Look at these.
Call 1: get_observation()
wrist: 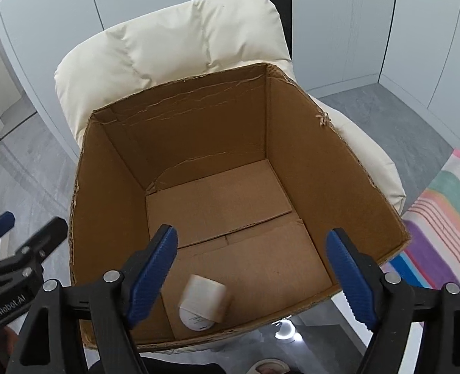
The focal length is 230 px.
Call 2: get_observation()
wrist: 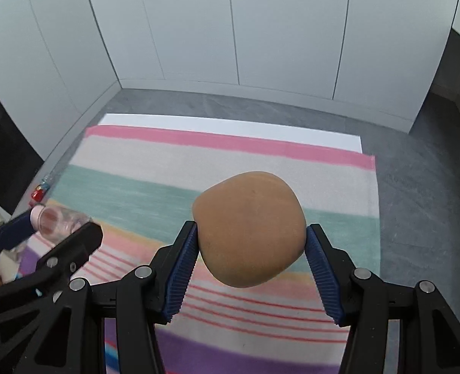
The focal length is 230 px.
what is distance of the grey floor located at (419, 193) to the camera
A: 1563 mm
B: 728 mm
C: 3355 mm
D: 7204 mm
B: 728 mm
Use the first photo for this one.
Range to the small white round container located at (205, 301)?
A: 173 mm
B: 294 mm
B: 294 mm
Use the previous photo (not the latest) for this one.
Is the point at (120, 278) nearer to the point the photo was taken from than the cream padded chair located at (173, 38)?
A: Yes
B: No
A: Yes
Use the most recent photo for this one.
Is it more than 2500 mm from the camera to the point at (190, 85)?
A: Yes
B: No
B: No
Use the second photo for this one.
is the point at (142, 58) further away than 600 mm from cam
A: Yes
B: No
A: Yes
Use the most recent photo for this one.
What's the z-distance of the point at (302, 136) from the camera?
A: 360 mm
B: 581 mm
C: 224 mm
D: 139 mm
A: 360 mm
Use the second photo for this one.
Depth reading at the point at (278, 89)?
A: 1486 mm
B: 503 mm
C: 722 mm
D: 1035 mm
D: 1035 mm
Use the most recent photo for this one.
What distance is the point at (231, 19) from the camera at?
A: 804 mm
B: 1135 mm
A: 804 mm
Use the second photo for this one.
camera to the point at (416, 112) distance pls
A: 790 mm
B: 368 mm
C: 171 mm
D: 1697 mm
A: 790 mm
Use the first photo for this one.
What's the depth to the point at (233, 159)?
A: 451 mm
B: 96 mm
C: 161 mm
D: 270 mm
A: 451 mm
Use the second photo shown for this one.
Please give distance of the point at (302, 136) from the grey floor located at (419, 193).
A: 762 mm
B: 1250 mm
A: 762 mm
